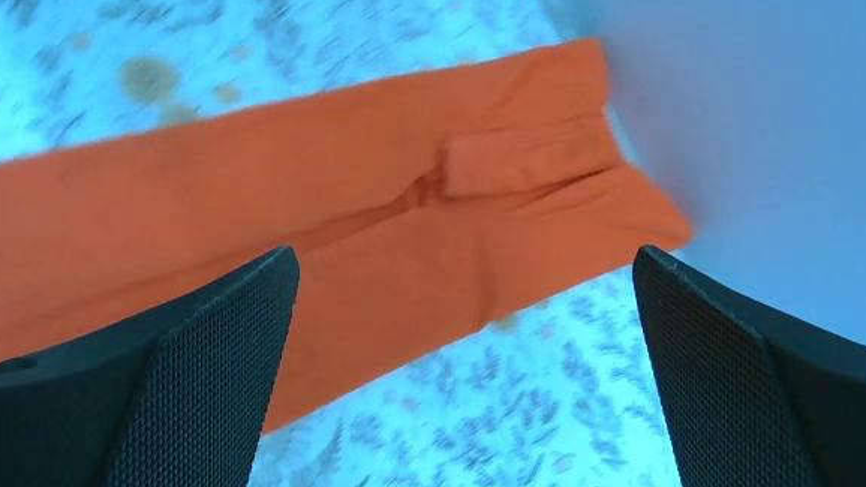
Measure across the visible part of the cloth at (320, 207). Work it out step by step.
Real size ≈ 22.0 cm
Edge pixels: (297, 98), (360, 385)
Apparent size = √((360 - 297)² + (385 - 98)²) = 294 px
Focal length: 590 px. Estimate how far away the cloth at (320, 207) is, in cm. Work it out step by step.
Depth = focal length × real size / apparent size = 590 × 22.0 / 294 = 44.1 cm
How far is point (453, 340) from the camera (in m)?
0.442
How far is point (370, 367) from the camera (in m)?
0.414
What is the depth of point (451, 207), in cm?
46.9
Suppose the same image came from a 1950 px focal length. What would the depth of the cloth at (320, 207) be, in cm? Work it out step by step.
Depth = focal length × real size / apparent size = 1950 × 22.0 / 294 = 145.9 cm
